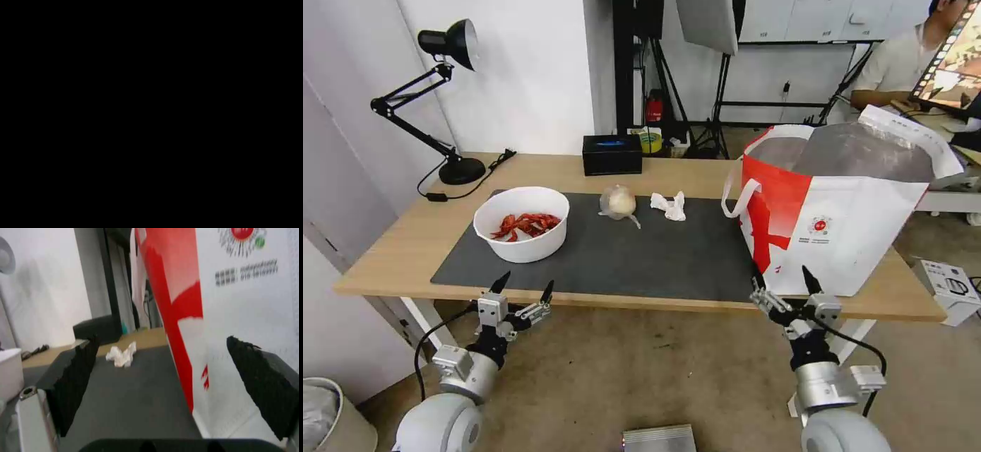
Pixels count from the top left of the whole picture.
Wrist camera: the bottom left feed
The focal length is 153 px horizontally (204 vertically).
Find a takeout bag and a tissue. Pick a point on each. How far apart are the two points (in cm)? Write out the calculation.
Takeout bag: at (224, 306), depth ≈ 15.9 cm
Tissue: at (122, 355), depth ≈ 50.4 cm
Offset across the image ≈ 18.2 cm
Depth offset = 50.4 - 15.9 = 34.5 cm
Straight-line distance = sqrt(offset across the image^2 + depth offset^2) = sqrt(18.2^2 + 34.5^2) = 39.0 cm
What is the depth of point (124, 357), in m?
0.50
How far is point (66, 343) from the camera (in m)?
0.93
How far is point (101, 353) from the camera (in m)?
0.63
